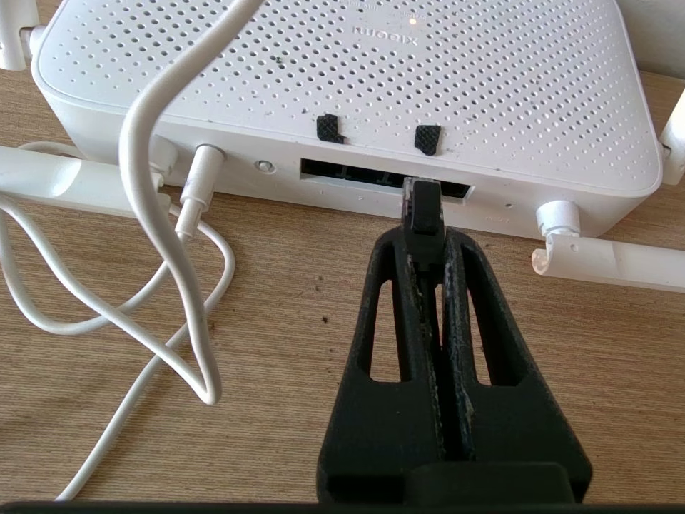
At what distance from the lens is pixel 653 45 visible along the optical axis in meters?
0.228

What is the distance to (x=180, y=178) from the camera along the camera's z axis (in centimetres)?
16.2

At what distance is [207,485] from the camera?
0.416ft

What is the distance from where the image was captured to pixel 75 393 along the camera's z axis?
0.134m

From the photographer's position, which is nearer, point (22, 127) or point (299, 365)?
point (299, 365)

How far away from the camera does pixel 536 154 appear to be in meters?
0.144

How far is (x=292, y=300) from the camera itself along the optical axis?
152 mm

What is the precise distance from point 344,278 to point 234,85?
6.9 centimetres

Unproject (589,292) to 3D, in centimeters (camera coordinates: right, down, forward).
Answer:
(9.0, 1.3, 16.3)

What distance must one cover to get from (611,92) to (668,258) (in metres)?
0.062

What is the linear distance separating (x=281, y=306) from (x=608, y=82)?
0.139 m

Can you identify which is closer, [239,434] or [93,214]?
[239,434]

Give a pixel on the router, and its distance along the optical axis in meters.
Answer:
[356,78], 0.148 meters

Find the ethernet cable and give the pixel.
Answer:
[421,207]

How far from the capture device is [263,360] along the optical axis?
143mm

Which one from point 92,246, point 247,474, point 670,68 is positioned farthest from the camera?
point 670,68

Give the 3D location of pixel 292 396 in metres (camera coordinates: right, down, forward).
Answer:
(-0.014, 0.041, 0.139)

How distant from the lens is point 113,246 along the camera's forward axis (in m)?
0.154

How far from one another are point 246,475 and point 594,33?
0.192 m
